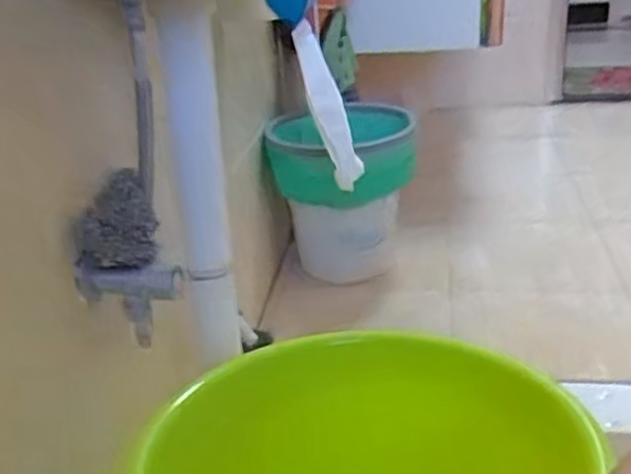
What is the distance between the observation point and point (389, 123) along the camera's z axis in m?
1.277

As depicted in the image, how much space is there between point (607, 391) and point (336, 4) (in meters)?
0.805

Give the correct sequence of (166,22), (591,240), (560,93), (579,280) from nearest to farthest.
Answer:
(166,22) → (579,280) → (591,240) → (560,93)

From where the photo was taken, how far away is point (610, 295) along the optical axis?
48.99 inches

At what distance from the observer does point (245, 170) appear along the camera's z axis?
4.168 ft

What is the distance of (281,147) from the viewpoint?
1.191 metres

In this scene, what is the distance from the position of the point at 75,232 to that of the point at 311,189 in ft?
2.158

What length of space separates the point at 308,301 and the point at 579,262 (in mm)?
487

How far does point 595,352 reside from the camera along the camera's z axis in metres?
1.088

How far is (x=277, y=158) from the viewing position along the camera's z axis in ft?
3.935

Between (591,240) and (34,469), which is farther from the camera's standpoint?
(591,240)

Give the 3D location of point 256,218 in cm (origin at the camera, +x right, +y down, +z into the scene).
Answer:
(-10.9, -3.3, 139.7)

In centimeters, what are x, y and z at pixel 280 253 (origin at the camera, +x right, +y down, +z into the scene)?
(-7.2, 3.4, 151.1)

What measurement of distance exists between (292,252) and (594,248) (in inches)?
22.97

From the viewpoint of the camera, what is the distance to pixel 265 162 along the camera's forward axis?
1269 millimetres

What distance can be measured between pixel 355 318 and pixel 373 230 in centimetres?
17.8

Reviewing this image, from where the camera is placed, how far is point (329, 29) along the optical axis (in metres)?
1.374

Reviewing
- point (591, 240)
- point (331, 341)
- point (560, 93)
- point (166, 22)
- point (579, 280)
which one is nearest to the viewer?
point (331, 341)

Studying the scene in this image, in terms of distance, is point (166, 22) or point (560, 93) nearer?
point (166, 22)

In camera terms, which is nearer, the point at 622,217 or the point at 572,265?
the point at 572,265

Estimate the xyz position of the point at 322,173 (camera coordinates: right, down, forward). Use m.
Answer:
(0.011, -0.100, 1.183)

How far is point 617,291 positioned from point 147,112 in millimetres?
930

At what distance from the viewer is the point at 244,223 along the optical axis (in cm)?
140.1
